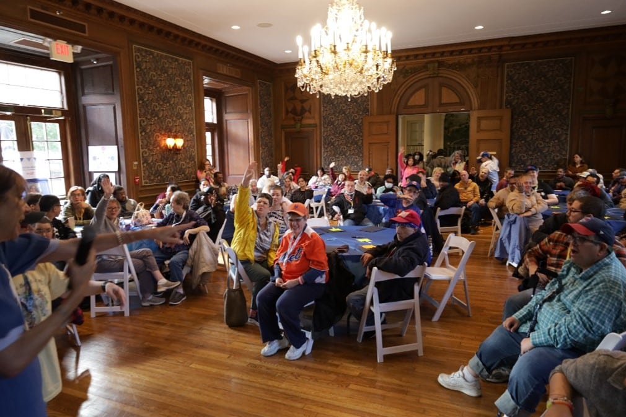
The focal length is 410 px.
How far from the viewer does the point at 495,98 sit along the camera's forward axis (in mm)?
10195

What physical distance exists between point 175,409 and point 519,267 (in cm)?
283

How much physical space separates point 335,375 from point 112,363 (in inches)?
72.0

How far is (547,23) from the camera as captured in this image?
28.3ft

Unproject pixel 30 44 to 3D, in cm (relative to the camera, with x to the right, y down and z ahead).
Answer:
(-461, -267, 665)

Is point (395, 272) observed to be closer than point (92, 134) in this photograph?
Yes

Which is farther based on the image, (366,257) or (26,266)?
(366,257)

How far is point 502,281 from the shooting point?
5242 mm

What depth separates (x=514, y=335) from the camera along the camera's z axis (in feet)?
8.39

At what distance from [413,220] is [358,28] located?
386 centimetres

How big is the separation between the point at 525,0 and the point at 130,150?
755 cm

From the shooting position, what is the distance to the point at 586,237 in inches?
83.0

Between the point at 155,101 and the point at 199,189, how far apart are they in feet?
6.43

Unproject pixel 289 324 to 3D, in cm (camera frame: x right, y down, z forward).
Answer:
(-19, 95, 331)

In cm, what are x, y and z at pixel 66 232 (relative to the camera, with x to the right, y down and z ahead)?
(-266, 25, 439)

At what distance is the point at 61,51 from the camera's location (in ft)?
20.4

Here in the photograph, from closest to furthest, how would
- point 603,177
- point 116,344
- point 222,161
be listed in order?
point 116,344 < point 603,177 < point 222,161

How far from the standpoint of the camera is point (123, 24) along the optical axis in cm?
712

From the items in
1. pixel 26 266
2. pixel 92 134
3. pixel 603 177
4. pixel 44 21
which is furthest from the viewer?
pixel 603 177

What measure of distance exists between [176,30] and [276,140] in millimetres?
4716

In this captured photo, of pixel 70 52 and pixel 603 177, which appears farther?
pixel 603 177

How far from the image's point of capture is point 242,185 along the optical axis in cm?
402

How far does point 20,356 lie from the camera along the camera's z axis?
991 mm
